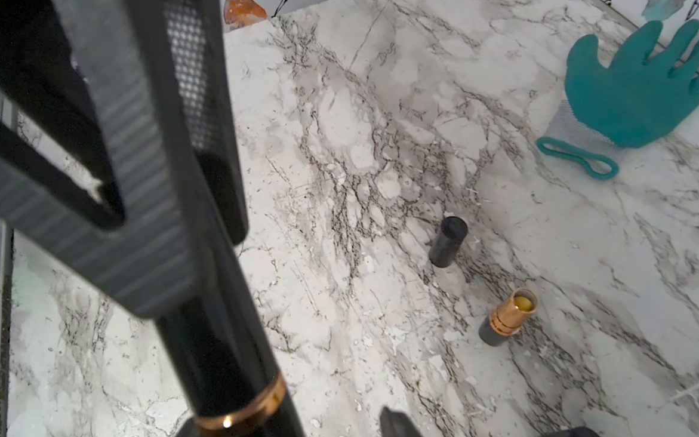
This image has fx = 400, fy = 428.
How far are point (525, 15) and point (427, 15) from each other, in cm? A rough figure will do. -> 11 cm
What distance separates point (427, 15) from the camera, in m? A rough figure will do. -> 0.52 m
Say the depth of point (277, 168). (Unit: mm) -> 395 mm
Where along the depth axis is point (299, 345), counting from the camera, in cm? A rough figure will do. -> 31 cm
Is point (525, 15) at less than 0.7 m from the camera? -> Yes
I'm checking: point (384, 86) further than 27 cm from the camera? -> Yes
